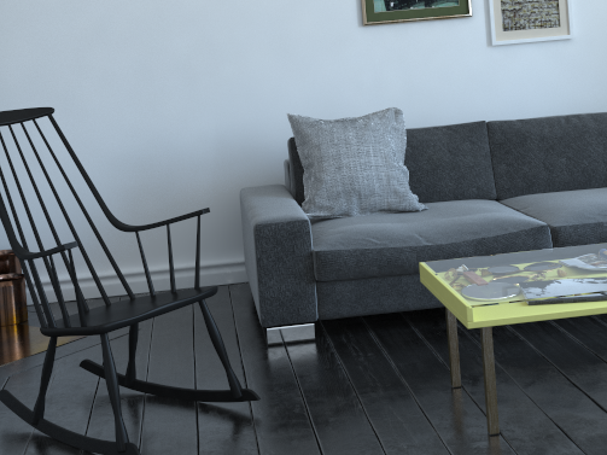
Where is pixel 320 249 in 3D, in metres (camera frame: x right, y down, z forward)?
(0.07, 0.08, 4.18)

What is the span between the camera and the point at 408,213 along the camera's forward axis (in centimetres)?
467

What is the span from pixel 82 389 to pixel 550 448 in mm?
1697

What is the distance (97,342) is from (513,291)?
720cm

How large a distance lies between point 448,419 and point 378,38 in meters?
2.42

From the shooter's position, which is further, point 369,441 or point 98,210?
point 98,210

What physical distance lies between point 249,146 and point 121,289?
920mm

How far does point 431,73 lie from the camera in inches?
208

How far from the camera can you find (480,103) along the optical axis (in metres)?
5.35

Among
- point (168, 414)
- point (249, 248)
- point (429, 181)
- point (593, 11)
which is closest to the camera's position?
point (168, 414)

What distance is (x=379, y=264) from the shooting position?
13.7 ft

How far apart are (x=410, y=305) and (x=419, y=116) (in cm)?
137

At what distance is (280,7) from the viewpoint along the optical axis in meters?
5.15

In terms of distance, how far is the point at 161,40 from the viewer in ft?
16.8

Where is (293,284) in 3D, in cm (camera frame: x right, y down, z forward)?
(-4, 21, 420)

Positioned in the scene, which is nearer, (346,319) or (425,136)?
(346,319)

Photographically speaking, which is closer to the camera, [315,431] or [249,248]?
[315,431]

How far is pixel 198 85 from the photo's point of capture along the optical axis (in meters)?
5.17

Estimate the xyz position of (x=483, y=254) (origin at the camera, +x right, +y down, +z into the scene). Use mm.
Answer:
(706, 100, 4233)

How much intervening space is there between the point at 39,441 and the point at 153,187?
1971mm

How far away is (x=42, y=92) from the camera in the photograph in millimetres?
5093

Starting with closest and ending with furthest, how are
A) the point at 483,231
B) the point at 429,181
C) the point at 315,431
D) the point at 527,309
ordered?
the point at 527,309, the point at 315,431, the point at 483,231, the point at 429,181

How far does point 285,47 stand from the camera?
519 centimetres
